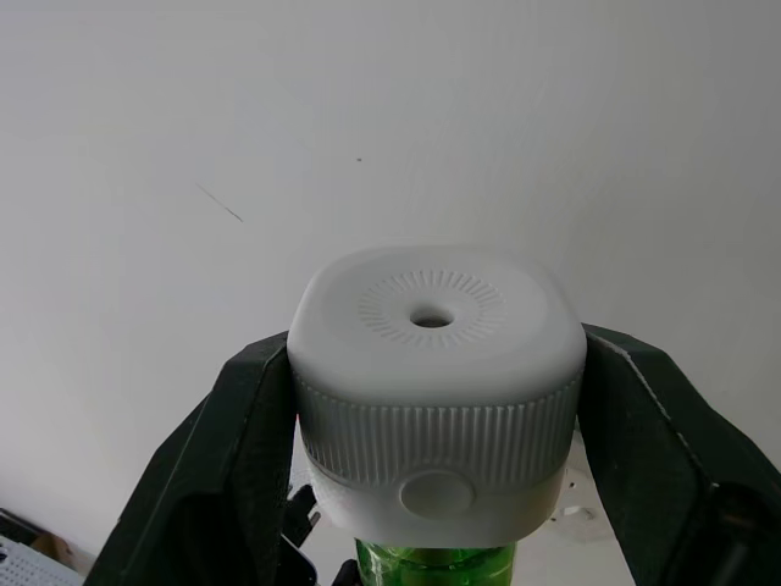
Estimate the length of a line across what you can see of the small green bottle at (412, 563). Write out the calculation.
Actual span ≈ 3.2 cm
Edge pixels: (358, 562), (511, 566)
Apparent span = √((511 - 358)² + (566 - 562)²) = 153 px
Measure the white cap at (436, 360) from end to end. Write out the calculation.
Actual span ≈ 6.3 cm
Edge pixels: (436, 247), (436, 547)
Apparent span = 547 - 247 = 300 px
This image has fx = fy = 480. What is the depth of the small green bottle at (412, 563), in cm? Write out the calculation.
Distance from the camera = focal length × actual span / apparent span = 480 × 3.2 / 153 = 10.0 cm
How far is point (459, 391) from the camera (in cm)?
7.3
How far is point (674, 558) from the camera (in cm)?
6.3
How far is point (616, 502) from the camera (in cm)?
7.4
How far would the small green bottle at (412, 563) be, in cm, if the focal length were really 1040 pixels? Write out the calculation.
Distance from the camera = focal length × actual span / apparent span = 1040 × 3.2 / 153 = 21.8 cm
